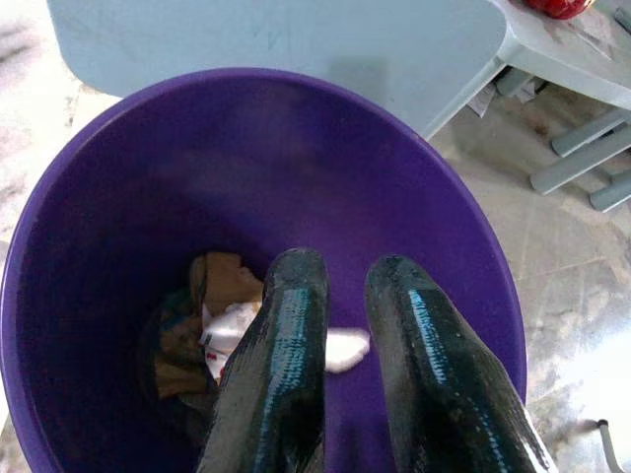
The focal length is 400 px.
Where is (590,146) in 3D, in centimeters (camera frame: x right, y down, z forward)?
(83.0, -27.1, 122.2)

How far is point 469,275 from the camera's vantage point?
28.3 centimetres

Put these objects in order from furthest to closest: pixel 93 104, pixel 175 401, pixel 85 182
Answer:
1. pixel 93 104
2. pixel 175 401
3. pixel 85 182

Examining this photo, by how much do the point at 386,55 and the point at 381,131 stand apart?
106 mm

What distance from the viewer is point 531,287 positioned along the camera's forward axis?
116.4 centimetres

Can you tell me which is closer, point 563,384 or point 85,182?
point 85,182

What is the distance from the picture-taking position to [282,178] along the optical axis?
0.332m

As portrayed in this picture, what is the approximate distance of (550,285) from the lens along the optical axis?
3.946ft

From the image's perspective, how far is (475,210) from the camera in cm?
27.9

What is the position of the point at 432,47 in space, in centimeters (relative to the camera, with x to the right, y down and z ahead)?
(9.7, -16.1, 34.4)

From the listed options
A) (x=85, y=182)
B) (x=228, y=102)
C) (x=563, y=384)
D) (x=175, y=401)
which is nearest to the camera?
(x=85, y=182)

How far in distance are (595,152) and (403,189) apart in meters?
1.202

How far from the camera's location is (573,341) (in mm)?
1152

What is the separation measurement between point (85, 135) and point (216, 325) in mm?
258

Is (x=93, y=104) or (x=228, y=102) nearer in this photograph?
(x=228, y=102)

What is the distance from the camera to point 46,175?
16.7 centimetres

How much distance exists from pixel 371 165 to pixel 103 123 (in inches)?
7.24

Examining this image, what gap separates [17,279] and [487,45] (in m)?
0.373

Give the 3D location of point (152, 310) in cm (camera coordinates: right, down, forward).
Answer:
(-16.6, 7.6, 39.6)

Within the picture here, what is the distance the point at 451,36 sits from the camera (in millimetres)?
338

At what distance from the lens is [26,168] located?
0.722 meters

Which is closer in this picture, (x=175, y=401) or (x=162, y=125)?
(x=162, y=125)

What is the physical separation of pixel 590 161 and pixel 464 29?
1.141m
